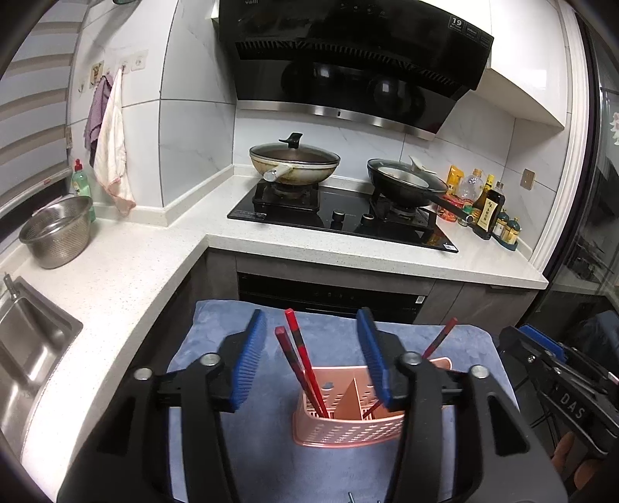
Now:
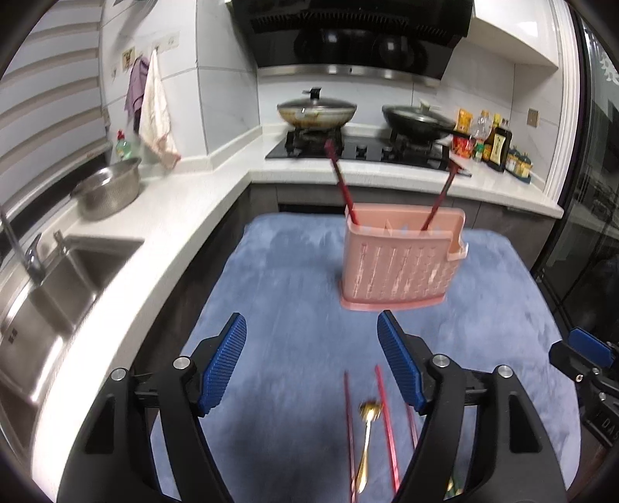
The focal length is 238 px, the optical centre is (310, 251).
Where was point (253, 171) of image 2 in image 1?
[211, 235]
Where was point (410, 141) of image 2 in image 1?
[394, 205]
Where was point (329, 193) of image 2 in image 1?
[296, 268]
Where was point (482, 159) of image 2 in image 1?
[468, 224]
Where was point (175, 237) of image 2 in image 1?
[113, 331]
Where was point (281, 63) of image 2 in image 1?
[263, 97]
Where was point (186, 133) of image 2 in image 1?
[142, 177]
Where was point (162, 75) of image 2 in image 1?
[123, 102]
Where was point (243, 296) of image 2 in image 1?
hidden
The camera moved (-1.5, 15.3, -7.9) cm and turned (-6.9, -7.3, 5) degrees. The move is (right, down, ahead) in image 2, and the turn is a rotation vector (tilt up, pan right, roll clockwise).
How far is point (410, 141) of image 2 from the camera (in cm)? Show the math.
Match in image 1: (394, 205)
Lens distortion: too large to triangulate
Depth by eye ~ 85.6 cm
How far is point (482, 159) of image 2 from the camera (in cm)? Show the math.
Match in image 1: (468, 224)
Lens distortion: too large to triangulate
Depth by eye ~ 92.3 cm
